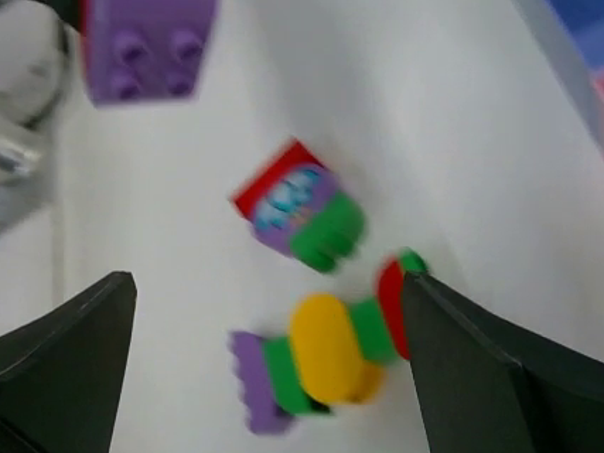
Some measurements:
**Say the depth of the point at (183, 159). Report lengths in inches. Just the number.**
18.3

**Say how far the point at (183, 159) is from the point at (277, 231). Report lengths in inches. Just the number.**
5.9

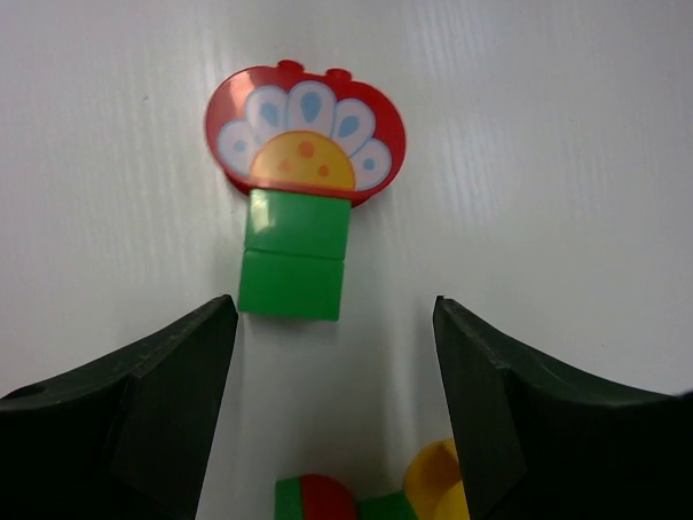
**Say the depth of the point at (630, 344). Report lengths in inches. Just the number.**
7.4

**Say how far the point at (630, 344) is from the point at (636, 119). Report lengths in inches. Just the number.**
3.8

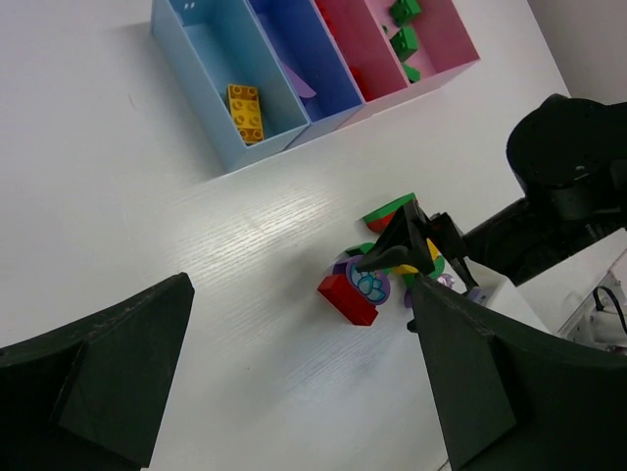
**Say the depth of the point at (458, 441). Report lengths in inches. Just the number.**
4.0

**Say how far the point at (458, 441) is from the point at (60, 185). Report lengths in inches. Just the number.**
14.2

